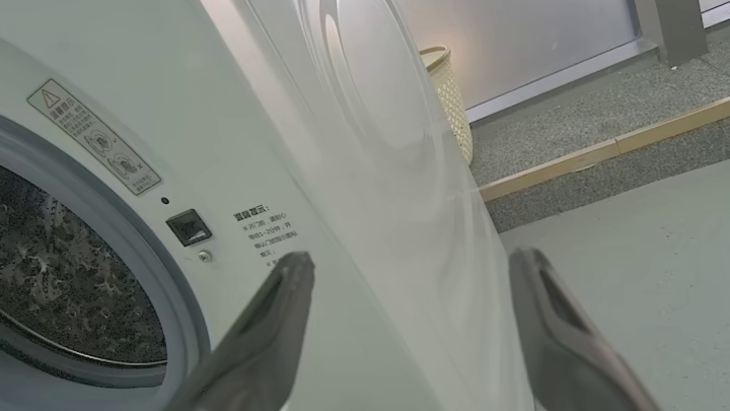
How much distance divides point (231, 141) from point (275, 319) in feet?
0.651

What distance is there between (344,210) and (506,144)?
841 millimetres

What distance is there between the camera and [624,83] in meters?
1.038

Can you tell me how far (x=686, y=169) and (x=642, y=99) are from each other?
16.7 cm

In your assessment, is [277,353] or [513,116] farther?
[513,116]

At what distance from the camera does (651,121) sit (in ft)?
2.854

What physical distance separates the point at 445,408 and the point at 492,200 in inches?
25.89

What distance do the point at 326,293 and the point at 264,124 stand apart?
0.113 metres

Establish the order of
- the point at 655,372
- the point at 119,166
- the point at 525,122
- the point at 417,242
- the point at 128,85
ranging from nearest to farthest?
the point at 128,85 → the point at 119,166 → the point at 417,242 → the point at 655,372 → the point at 525,122

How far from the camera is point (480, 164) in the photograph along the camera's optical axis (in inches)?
41.31

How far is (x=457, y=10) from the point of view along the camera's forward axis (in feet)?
3.867

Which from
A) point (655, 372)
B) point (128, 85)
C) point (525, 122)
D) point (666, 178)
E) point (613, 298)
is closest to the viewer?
point (128, 85)

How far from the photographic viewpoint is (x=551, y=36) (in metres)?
1.170

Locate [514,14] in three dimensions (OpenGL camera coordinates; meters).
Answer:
(0.358, 0.458, -1.161)

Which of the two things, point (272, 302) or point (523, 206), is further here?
point (523, 206)

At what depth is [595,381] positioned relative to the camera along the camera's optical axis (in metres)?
0.074

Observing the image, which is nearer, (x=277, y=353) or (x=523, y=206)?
(x=277, y=353)

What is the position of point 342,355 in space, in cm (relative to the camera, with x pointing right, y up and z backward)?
(-1.5, -10.1, -34.3)

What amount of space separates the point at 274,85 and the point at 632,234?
76.3 centimetres

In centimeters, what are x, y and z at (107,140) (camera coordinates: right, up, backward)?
(-15.2, 3.9, -30.9)

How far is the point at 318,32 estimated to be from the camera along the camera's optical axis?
13.83 inches

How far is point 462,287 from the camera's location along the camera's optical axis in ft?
1.622

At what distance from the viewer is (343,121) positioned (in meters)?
0.345
